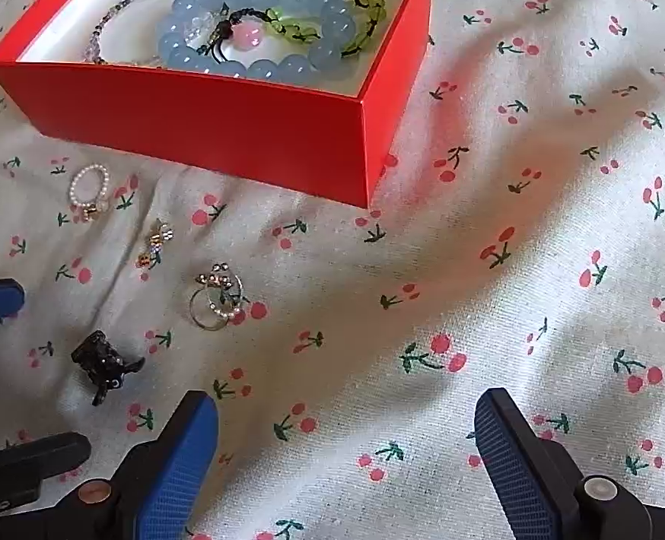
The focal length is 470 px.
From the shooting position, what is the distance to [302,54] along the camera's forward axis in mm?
152

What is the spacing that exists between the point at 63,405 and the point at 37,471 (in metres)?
0.036

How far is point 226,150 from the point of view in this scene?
161 millimetres

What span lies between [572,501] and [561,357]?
0.251 ft

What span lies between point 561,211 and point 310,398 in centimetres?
9.5

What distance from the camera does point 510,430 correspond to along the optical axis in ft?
0.306

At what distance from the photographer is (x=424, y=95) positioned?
18.6 cm

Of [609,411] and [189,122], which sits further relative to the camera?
[189,122]

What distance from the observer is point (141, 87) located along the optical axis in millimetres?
138

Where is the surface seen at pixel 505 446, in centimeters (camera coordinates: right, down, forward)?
(3.8, 3.9, 9.3)

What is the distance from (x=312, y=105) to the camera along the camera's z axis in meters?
0.122

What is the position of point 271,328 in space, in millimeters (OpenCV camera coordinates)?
(-21, 20, 157)

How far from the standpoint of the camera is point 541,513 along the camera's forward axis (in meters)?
0.071

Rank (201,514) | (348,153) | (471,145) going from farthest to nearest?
1. (471,145)
2. (348,153)
3. (201,514)

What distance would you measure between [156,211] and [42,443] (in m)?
0.099

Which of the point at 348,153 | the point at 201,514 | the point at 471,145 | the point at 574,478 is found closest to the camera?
the point at 574,478

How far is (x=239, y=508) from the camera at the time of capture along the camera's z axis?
0.117 meters

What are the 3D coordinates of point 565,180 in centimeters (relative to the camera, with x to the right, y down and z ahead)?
(7.7, -3.0, 13.9)

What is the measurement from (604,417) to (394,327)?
0.076 meters

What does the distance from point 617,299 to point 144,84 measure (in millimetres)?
176

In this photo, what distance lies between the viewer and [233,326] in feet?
0.521

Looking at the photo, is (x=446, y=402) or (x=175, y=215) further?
(x=175, y=215)

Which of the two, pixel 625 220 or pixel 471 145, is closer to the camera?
pixel 625 220
